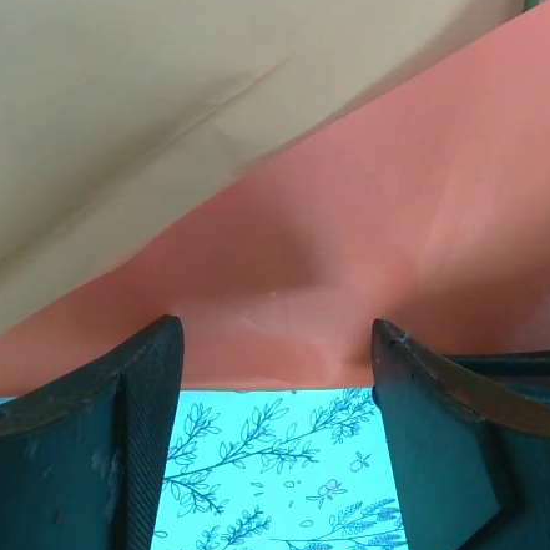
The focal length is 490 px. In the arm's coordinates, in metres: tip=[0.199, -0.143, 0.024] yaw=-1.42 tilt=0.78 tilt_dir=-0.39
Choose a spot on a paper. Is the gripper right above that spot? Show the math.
Paper: pixel (60, 111)
Where the gripper would land: (254, 312)
Gap right in the image ≈ -0.054 m
Gap up in the image ≈ 0.063 m
Image right, in the arm's axes = (cos(yaw), sin(yaw)) = (cos(-1.42), sin(-1.42)) = (0.150, -0.989)
Image up, in the arm's axes = (-sin(yaw), cos(yaw)) = (0.989, 0.150)
Move = gap right × image right + gap up × image up = -0.054 × (0.150, -0.989) + 0.063 × (0.989, 0.150) = (0.054, 0.063) m
Target = tip + move = (0.199, -0.143) + (0.054, 0.063) = (0.253, -0.080) m
Length of the move = √(0.054² + 0.063²) = 0.083 m
Lined up (within 0.02 m)? 0.083 ≥ 0.02, so no
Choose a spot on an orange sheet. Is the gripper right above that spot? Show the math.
Orange sheet: pixel (488, 208)
Where the gripper would land: (254, 312)
Gap right in the image ≈ 0.097 m
Gap up in the image ≈ 0.030 m
Image right, in the arm's axes = (cos(yaw), sin(yaw)) = (cos(-1.42), sin(-1.42)) = (0.150, -0.989)
Image up, in the arm's axes = (-sin(yaw), cos(yaw)) = (0.989, 0.150)
Move = gap right × image right + gap up × image up = 0.097 × (0.150, -0.989) + 0.030 × (0.989, 0.150) = (0.044, -0.091) m
Target = tip + move = (0.199, -0.143) + (0.044, -0.091) = (0.243, -0.234) m
Length of the move = √(0.044² + (-0.091)²) = 0.101 m
Lined up (within 0.02 m)? 0.101 ≥ 0.02, so no
